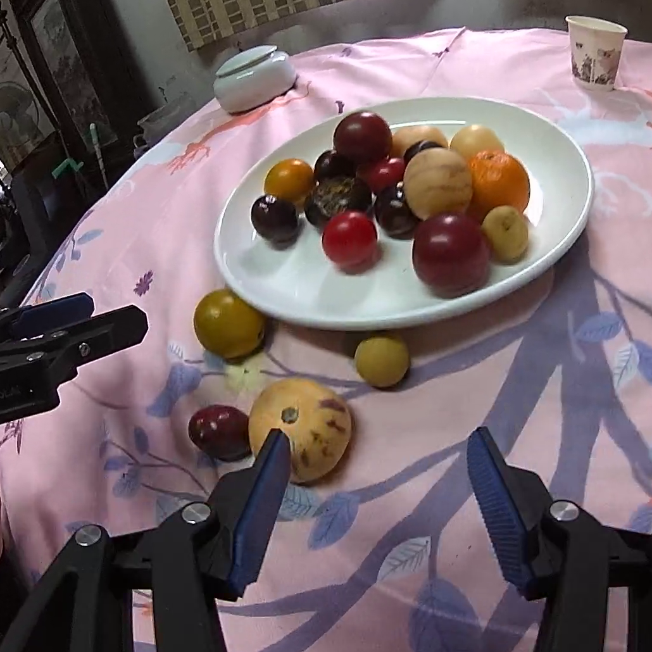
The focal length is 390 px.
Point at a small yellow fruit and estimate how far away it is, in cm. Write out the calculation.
Pixel: (380, 357)
Endpoints: (355, 365), (409, 357)
Apparent span = √((409 - 355)² + (365 - 357)²) = 55 px
Actual span ≈ 2.5 cm
Distance = focal length × actual span / apparent span = 390 × 2.5 / 55 = 17.7 cm
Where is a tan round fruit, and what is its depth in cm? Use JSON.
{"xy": [314, 417], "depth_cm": 15.5}
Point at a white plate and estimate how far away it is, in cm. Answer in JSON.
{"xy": [296, 286], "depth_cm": 23.5}
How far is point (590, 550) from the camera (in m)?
0.061
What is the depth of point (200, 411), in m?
0.175
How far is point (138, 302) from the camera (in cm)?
28.7
